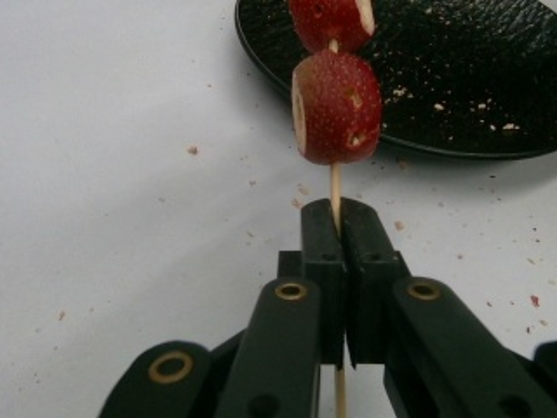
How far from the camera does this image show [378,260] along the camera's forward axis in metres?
0.074

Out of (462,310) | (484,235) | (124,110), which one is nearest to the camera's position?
(462,310)

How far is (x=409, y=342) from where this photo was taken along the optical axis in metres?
0.060

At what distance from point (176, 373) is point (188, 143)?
0.440 feet

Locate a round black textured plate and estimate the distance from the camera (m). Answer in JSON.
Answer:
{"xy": [484, 79], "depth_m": 0.210}

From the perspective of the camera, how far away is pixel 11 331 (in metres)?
0.123

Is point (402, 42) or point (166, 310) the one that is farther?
point (402, 42)

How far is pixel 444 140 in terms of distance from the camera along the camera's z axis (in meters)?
0.162

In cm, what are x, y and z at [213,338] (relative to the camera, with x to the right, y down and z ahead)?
(-2.1, 4.3, 12.6)

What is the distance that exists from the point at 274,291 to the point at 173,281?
7.6cm

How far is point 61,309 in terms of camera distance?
12.8 cm

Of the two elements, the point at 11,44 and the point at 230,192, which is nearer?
the point at 230,192

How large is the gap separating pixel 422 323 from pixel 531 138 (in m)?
0.150

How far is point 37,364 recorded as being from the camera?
0.118 meters

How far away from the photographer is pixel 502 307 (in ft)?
0.454

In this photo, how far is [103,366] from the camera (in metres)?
0.119

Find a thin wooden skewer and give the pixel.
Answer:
(333, 185)

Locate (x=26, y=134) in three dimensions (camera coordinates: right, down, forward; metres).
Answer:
(-0.112, -0.033, 0.172)

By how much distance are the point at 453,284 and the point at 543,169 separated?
93 millimetres
